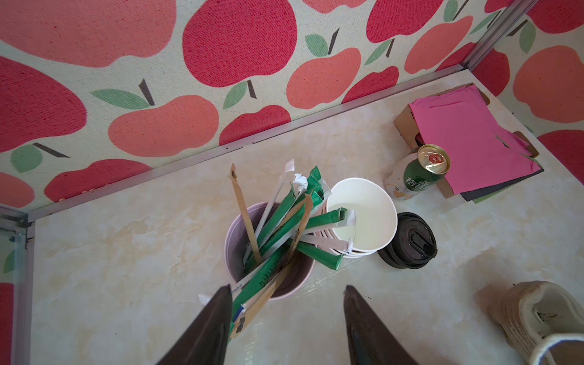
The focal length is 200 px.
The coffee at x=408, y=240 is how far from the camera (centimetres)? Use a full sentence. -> In camera coordinates, the coffee at x=408, y=240 has a depth of 34.4 centimetres.
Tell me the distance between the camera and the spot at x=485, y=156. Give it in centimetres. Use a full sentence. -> In camera coordinates, the spot at x=485, y=156 has a depth of 42.3 centimetres.
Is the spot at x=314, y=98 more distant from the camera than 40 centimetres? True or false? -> True
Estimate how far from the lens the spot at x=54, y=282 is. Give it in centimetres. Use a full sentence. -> The estimated depth of the spot at x=54, y=282 from the camera is 34.1 centimetres.
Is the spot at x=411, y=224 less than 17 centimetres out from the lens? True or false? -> False
